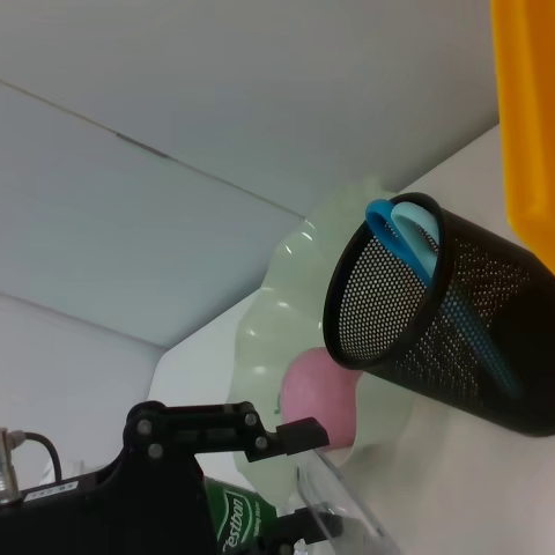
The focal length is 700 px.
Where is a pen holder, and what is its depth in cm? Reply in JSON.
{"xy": [380, 291], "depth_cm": 34.3}
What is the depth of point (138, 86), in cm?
50.1
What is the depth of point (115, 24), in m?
0.454
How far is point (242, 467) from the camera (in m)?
0.474
